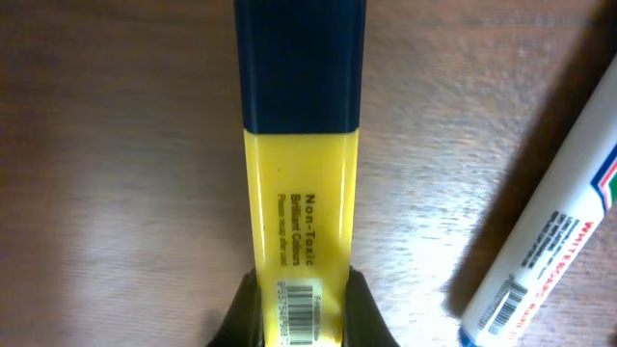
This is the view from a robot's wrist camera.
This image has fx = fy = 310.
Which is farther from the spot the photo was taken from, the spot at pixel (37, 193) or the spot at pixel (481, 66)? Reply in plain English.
Between the spot at pixel (37, 193) and the spot at pixel (481, 66), the more distant from the lens is the spot at pixel (37, 193).
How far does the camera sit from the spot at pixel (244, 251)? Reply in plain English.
In camera coordinates, the spot at pixel (244, 251) has a depth of 10.9 cm.
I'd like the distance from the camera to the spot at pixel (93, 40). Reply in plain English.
In this image, the depth of the spot at pixel (93, 40) is roughly 8.2 cm.
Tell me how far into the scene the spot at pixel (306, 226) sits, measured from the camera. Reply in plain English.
Along the camera's viewing axis, the spot at pixel (306, 226) is 7.3 cm out.
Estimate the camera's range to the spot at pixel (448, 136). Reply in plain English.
In camera coordinates, the spot at pixel (448, 136) has a depth of 8.6 cm.
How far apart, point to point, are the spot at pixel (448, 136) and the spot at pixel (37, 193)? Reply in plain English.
Taking depth into account, the spot at pixel (448, 136) and the spot at pixel (37, 193) are 13.3 cm apart.
